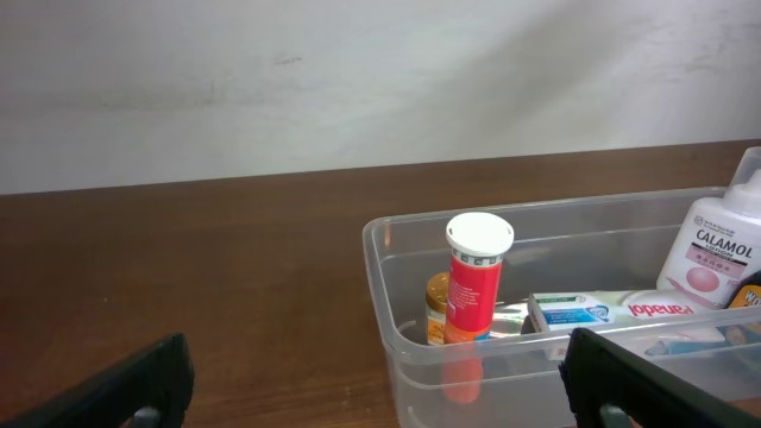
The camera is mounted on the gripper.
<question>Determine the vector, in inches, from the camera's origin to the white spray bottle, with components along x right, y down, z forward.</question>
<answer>(10.5, 1.3, 12.0)</answer>
